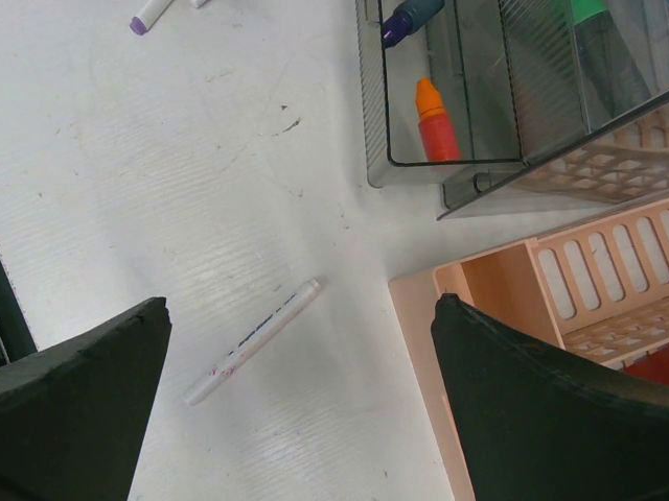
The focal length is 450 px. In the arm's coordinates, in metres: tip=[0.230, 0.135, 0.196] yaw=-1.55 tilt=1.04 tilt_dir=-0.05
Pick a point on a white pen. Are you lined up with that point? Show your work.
White pen: at (280, 317)
Going straight down, the gripper lands at: (275, 318)
Offset right in the image ≈ 0.004 m
Offset up in the image ≈ 0.000 m
Image right, in the arm's axes = (cos(yaw), sin(yaw)) = (cos(-1.55), sin(-1.55)) = (0.021, -1.000)
Image up, in the arm's axes = (-sin(yaw), cos(yaw)) = (1.000, 0.021)
Move = offset right · image right + offset up · image up = 0.004 · (0.021, -1.000) + 0.000 · (1.000, 0.021) = (0.000, -0.004) m
Goal = tip + move = (0.230, 0.135) + (0.000, -0.004) = (0.230, 0.131) m
Distance to move = √(0.000² + (-0.004)²) = 0.004 m
Lined up (within 0.02 m)? 0.004 < 0.02, so yes
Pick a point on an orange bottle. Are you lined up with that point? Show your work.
Orange bottle: at (438, 130)
Going straight down, the gripper lands at: (275, 318)
Offset right in the image ≈ 0.099 m
Offset up in the image ≈ 0.115 m
Image right, in the arm's axes = (cos(yaw), sin(yaw)) = (cos(-1.55), sin(-1.55)) = (0.021, -1.000)
Image up, in the arm's axes = (-sin(yaw), cos(yaw)) = (1.000, 0.021)
Move = offset right · image right + offset up · image up = 0.099 · (0.021, -1.000) + 0.115 · (1.000, 0.021) = (0.117, -0.097) m
Goal = tip + move = (0.230, 0.135) + (0.117, -0.097) = (0.347, 0.038) m
Distance to move = √(0.117² + (-0.097)²) = 0.152 m
Lined up (within 0.02 m)? 0.152 ≥ 0.02, so no
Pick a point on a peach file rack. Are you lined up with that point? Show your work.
Peach file rack: at (613, 284)
Going straight down, the gripper lands at: (275, 318)
Offset right in the image ≈ 0.275 m
Offset up in the image ≈ 0.026 m
Image right, in the arm's axes = (cos(yaw), sin(yaw)) = (cos(-1.55), sin(-1.55)) = (0.021, -1.000)
Image up, in the arm's axes = (-sin(yaw), cos(yaw)) = (1.000, 0.021)
Move = offset right · image right + offset up · image up = 0.275 · (0.021, -1.000) + 0.026 · (1.000, 0.021) = (0.032, -0.274) m
Goal = tip + move = (0.230, 0.135) + (0.032, -0.274) = (0.262, -0.139) m
Distance to move = √(0.032² + (-0.274)²) = 0.276 m
Lined up (within 0.02 m)? 0.276 ≥ 0.02, so no
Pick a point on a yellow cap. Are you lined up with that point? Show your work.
Yellow cap: at (429, 99)
Going straight down, the gripper lands at: (275, 318)
Offset right in the image ≈ 0.095 m
Offset up in the image ≈ 0.137 m
Image right, in the arm's axes = (cos(yaw), sin(yaw)) = (cos(-1.55), sin(-1.55)) = (0.021, -1.000)
Image up, in the arm's axes = (-sin(yaw), cos(yaw)) = (1.000, 0.021)
Move = offset right · image right + offset up · image up = 0.095 · (0.021, -1.000) + 0.137 · (1.000, 0.021) = (0.139, -0.092) m
Goal = tip + move = (0.230, 0.135) + (0.139, -0.092) = (0.369, 0.043) m
Distance to move = √(0.139² + (-0.092)²) = 0.167 m
Lined up (within 0.02 m)? 0.167 ≥ 0.02, so no
